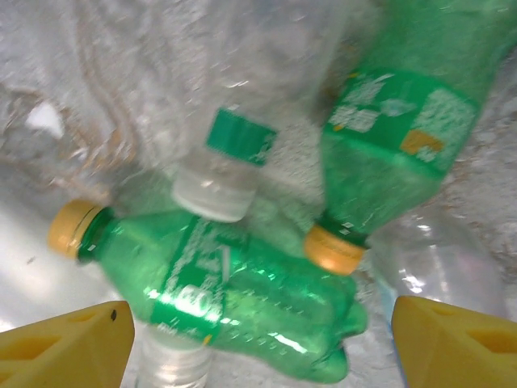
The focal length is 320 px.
Which way, left or right in the image, would the orange cap at pixel 338,256 be shoved if the green bottle at pixel 192,275 were pushed straight into it? Return JSON.
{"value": "right"}
If the orange cap at pixel 338,256 stays put and the green bottle at pixel 192,275 is nudged sideways toward it, is the green bottle at pixel 192,275 nudged left or right? Return JSON.
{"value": "right"}
Would someone be mistaken to describe the green bottle at pixel 192,275 as smaller than the orange cap at pixel 338,256? Return JSON.
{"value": "yes"}
Suppose the robot's fingers can barely span the green bottle at pixel 192,275. Would they span the orange cap at pixel 338,256? Return JSON.
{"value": "yes"}
